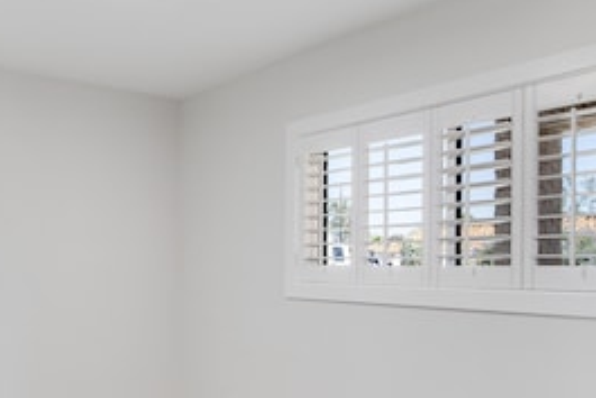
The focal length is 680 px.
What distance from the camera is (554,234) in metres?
2.89

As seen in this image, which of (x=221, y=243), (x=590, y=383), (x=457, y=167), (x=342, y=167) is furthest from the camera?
(x=221, y=243)

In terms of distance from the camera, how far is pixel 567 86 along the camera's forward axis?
2922mm

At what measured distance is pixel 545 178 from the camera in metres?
2.93

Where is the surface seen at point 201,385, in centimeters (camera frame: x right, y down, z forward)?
(-70, 135, 471)

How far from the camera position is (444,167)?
3.32 metres

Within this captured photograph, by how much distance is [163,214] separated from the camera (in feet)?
16.3

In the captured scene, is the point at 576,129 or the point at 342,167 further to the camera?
the point at 342,167

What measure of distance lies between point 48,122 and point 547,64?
3.00 metres

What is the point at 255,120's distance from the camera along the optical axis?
446 centimetres

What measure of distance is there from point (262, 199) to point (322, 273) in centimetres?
73

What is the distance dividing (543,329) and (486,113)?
0.97 metres

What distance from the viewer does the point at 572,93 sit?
9.52 feet

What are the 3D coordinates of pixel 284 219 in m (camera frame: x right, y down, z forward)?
(-0.10, 0.14, 4.17)

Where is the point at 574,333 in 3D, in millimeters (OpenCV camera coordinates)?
(1087, 551, 2790)

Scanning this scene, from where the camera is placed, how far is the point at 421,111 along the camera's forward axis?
3447mm

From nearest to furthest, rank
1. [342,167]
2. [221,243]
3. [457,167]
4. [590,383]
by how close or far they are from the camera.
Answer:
1. [590,383]
2. [457,167]
3. [342,167]
4. [221,243]

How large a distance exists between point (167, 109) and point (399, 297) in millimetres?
2489

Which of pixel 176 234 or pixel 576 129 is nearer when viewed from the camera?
pixel 576 129

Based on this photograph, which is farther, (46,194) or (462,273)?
(46,194)

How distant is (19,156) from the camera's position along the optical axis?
4.22 metres

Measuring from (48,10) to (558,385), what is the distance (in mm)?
2872

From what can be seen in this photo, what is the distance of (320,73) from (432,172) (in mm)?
1016
